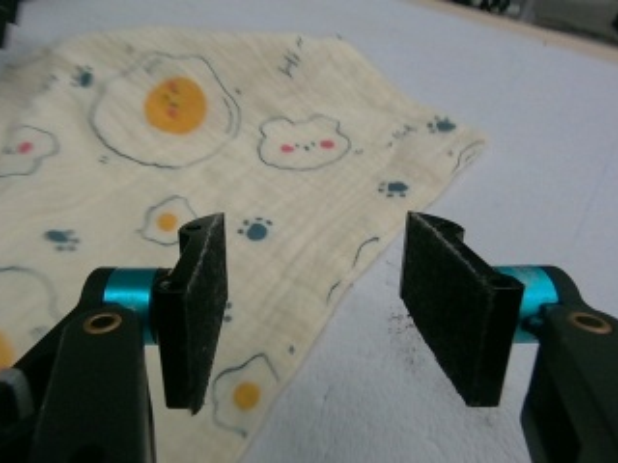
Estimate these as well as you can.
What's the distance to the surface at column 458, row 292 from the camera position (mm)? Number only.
82
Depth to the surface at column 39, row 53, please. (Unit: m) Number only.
0.301
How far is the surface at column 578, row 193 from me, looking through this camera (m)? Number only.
0.235
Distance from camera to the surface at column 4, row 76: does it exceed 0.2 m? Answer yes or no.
yes
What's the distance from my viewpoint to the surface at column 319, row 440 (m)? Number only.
0.146
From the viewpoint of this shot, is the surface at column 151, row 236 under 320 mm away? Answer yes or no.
yes
